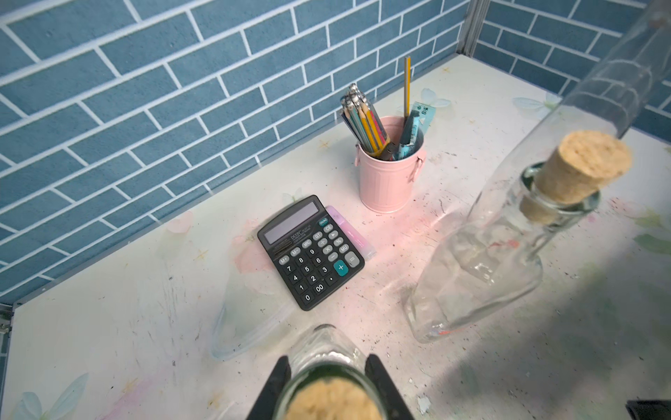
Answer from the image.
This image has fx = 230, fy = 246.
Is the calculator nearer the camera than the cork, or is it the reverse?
cork
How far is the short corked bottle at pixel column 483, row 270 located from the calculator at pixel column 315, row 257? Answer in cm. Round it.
25
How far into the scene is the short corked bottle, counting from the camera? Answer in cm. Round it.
15
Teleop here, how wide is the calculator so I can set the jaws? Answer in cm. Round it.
11
